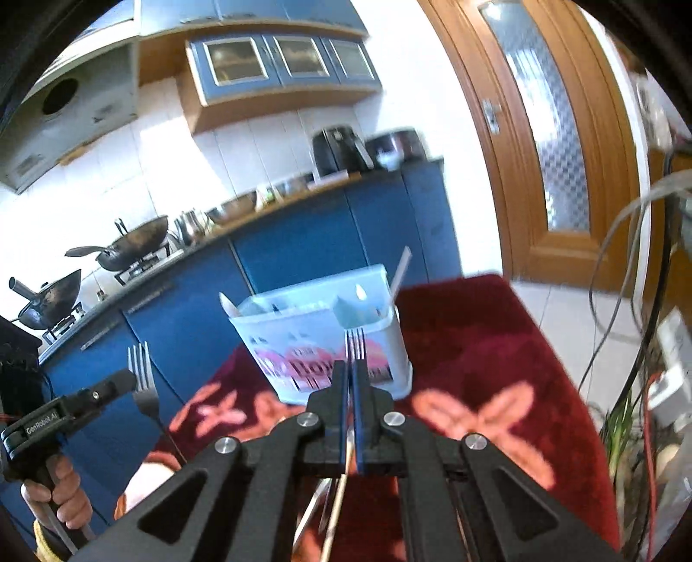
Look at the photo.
Of the box at [320, 341] and point [322, 122], the one nearer the lens is the box at [320, 341].
Along the camera's viewing axis, point [245, 298] is 76.6 centimeters out.
The z-distance from the camera to point [293, 349] is 28.7 centimeters.
The distance between the lens and point [499, 168] is 110.6 centimeters.
In the real scene, point [499, 168] and the box at [320, 341] are separated by 139.0 centimeters, point to point.
In the comparison between point [459, 212] and point [242, 409], the closer to the camera is point [242, 409].
The distance between the lens and point [360, 263] is 104.6 centimeters.
